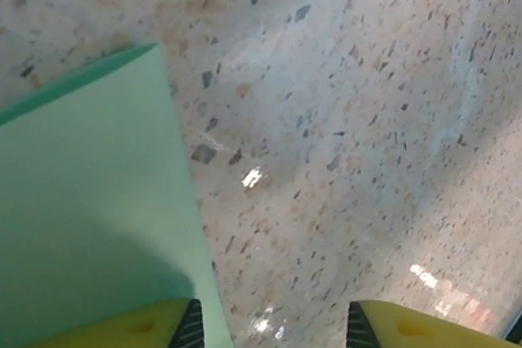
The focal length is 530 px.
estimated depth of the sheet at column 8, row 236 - 6.3 centimetres
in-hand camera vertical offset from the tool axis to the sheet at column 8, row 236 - 3.2 centimetres up
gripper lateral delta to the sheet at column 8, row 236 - 3.2 centimetres left
